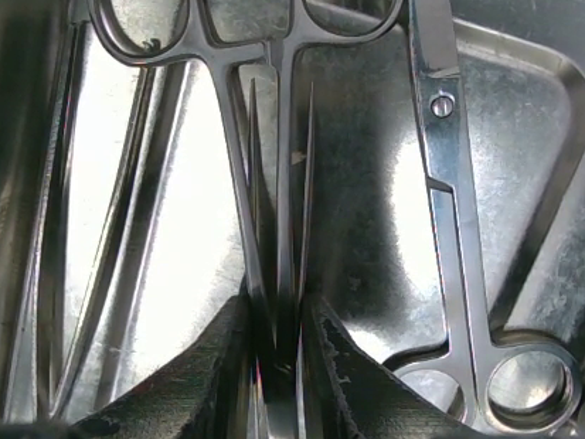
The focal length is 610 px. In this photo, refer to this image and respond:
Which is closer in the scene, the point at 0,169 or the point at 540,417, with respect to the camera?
the point at 0,169

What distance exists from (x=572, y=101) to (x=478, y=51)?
25 millimetres

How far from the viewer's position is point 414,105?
5.49 inches

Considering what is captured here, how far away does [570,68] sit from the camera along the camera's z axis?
13.5cm

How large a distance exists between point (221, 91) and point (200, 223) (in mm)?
33

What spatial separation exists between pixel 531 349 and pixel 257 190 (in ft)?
0.261

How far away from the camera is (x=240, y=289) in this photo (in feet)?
0.509

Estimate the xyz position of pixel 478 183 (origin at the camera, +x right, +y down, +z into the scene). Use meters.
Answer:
(0.044, -0.008, 0.144)

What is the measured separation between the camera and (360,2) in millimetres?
134

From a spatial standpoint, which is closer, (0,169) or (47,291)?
(0,169)

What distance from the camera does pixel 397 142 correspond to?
0.466ft

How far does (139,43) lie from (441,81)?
69 mm

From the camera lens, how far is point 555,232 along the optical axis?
14.7 centimetres

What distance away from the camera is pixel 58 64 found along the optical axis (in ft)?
0.459

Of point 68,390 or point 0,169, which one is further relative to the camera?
point 68,390

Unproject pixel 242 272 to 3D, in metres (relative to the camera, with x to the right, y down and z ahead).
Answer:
(-0.012, 0.013, 0.155)

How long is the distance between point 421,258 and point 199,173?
5.8cm

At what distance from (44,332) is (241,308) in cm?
6.4

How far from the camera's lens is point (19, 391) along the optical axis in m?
0.168

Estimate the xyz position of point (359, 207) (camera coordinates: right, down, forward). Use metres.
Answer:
(0.016, -0.003, 0.147)

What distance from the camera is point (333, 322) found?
12.4cm
